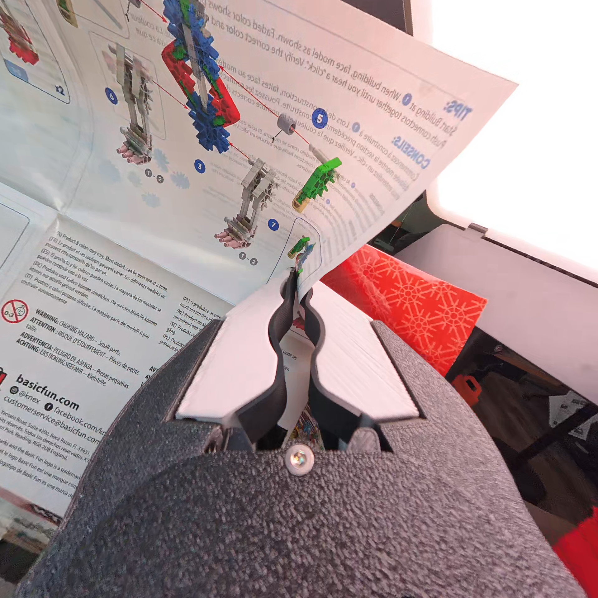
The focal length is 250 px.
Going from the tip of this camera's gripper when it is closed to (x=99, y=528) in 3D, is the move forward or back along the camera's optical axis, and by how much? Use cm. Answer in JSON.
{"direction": "back", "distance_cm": 10.9}

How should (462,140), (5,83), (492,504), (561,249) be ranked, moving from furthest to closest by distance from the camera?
1. (561,249)
2. (5,83)
3. (462,140)
4. (492,504)

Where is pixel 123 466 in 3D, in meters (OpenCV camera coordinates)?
(-0.038, 0.036, 0.054)

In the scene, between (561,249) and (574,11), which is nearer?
(574,11)

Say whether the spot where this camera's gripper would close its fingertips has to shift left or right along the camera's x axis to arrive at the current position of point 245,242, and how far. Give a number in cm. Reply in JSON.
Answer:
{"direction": "left", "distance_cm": 2.9}

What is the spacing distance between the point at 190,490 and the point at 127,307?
0.135m

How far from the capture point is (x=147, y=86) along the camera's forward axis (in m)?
0.109

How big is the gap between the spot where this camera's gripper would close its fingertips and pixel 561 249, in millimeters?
192

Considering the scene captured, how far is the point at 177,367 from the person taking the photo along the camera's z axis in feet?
0.251

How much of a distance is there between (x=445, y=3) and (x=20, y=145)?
231 mm

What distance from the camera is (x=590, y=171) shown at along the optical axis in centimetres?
13.1

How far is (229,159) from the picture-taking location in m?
0.115

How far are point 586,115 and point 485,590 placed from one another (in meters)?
0.182

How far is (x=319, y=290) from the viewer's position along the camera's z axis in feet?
0.374

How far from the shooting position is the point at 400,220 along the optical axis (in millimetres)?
1393

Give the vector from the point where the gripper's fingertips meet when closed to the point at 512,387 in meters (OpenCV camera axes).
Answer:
(2.327, 0.985, 2.586)

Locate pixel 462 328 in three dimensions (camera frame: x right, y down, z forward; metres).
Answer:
(0.069, 0.012, 0.106)

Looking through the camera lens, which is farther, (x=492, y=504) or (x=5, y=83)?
(x=5, y=83)

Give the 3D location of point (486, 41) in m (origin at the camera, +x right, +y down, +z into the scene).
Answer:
(0.089, -0.122, 0.119)

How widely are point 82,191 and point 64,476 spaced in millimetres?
162

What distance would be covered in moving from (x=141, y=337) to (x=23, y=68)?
0.468ft

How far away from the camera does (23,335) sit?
0.148m

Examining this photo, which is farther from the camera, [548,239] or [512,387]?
[512,387]

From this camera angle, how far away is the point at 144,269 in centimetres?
14.9

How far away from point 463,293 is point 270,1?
0.414 feet

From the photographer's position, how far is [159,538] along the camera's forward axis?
0.136 ft

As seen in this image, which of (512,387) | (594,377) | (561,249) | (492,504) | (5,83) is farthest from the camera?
(512,387)
